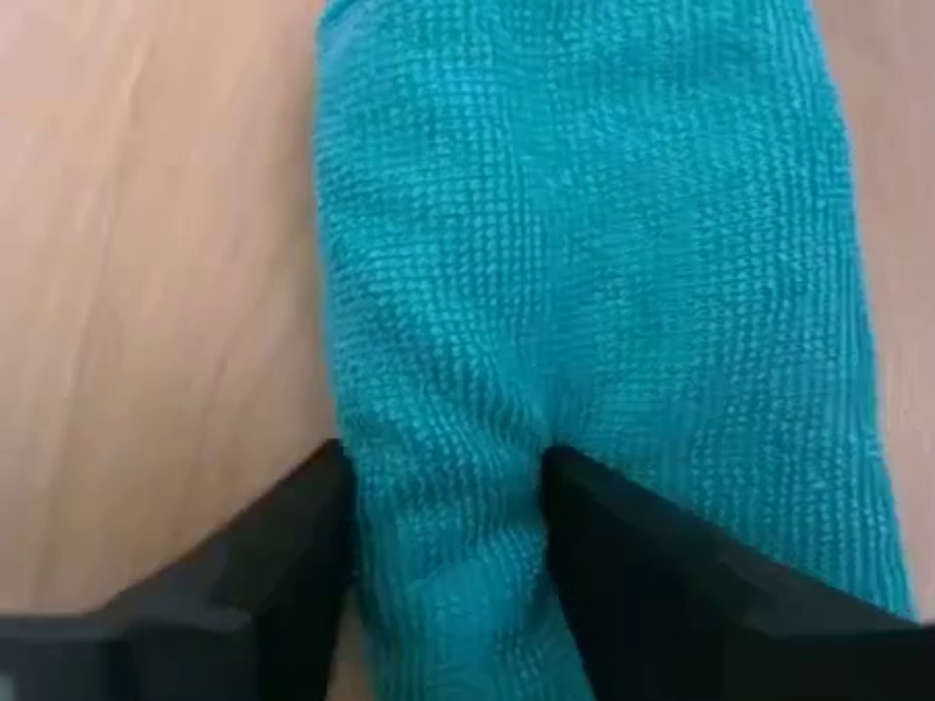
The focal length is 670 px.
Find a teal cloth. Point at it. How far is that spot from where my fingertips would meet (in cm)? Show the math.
Where the fingertips would meet: at (460, 489), depth ≈ 10.9 cm
Teal cloth: at (592, 261), depth ≈ 9.9 cm
Forward = object depth - fingertip depth = 9.9 - 10.9 = -1.0 cm
Right of the fingertips ≈ 1.8 cm
Down from the fingertips ≈ -3.5 cm
Distance = √(forward² + right² + down²) = √((-1.0)² + 1.8² + (-3.5)²) = 4.1 cm
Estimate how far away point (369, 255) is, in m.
0.09
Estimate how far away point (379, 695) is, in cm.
9.6
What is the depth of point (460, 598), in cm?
9.2
